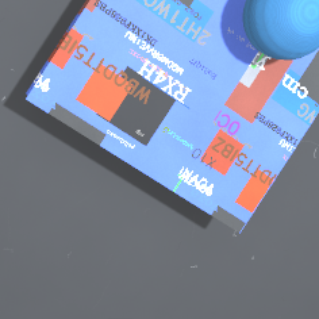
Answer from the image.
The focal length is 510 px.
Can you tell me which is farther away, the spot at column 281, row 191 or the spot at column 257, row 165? The spot at column 281, row 191.
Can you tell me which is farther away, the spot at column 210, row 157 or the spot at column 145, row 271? The spot at column 145, row 271.
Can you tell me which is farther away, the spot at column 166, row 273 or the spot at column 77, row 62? The spot at column 166, row 273.
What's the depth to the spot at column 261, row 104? 25cm.
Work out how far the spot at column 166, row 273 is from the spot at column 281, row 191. 8cm.
